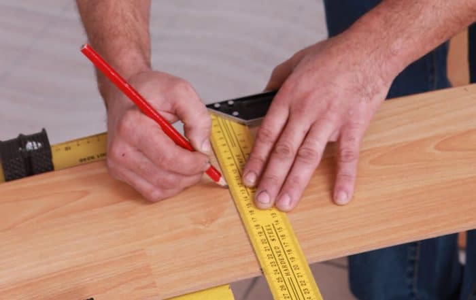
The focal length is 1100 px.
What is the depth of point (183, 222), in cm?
95.3
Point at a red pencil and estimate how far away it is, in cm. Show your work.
Position in the image: (145, 106)
Endpoints: (82, 46), (225, 185)
Apparent size = sqrt((225 - 82)**2 + (185 - 46)**2) = 199 px
True size ~ 17.0 cm
Distance from the camera = focal length * true size / apparent size = 1100 * 17.0 / 199 = 94.0 cm
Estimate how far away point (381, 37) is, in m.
1.05
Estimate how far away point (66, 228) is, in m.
0.95
